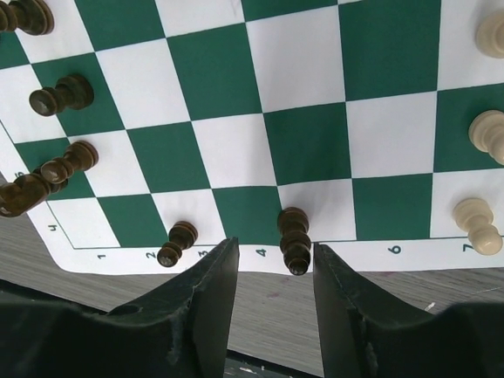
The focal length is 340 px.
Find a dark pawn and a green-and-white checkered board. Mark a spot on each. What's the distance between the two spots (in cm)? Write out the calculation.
Dark pawn: at (72, 93), depth: about 15.6 cm
Green-and-white checkered board: at (237, 111), depth: about 15.8 cm
Offset in the image plane: about 7.7 cm
Depth offset = 15.8 - 15.6 = 0.2 cm
Distance = sqrt(offset in the image plane^2 + depth offset^2) = sqrt(7.7^2 + 0.2^2) = 7.7 cm
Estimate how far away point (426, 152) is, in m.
0.152
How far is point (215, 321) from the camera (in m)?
0.102
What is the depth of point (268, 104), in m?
0.153
